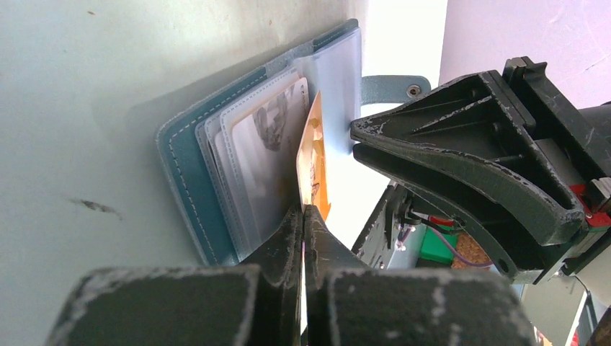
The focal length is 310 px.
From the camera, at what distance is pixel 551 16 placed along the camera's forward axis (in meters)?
0.515

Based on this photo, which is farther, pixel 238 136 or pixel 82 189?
pixel 238 136

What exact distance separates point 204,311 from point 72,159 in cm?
6.6

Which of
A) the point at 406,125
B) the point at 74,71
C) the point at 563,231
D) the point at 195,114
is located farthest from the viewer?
the point at 406,125

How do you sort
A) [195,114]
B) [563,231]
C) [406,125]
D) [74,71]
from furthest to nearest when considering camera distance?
[406,125], [563,231], [195,114], [74,71]

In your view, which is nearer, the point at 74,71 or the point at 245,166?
the point at 74,71

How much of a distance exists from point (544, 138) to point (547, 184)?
0.109 ft

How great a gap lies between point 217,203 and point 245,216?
14mm

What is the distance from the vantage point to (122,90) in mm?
82

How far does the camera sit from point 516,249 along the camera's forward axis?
0.154m

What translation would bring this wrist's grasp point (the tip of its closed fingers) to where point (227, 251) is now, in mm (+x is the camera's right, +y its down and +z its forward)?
(-29, 12, -31)

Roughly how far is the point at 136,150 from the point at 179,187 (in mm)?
16

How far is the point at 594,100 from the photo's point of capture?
0.540 meters

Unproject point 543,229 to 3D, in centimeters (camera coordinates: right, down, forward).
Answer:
(9.5, 2.2, 12.4)

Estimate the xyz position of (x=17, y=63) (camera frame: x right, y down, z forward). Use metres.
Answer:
(-0.059, -0.023, 0.063)

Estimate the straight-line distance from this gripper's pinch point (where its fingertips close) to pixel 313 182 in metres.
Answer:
0.014

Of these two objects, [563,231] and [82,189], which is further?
[563,231]

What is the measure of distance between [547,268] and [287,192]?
128 mm

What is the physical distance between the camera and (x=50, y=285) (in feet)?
0.247

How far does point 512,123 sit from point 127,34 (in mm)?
161

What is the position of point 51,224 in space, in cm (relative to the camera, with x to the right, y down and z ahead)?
(-6.1, 1.2, 7.3)

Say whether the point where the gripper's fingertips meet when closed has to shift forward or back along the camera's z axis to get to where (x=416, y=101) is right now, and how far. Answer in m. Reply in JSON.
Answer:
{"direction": "forward", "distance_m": 0.036}

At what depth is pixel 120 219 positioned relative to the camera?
0.288 ft

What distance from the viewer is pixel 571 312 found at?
0.836 metres

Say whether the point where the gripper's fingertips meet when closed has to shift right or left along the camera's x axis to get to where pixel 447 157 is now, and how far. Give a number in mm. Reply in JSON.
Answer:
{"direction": "right", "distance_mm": 72}

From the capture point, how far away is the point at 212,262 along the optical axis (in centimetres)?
11.5

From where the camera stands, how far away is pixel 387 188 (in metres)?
0.377
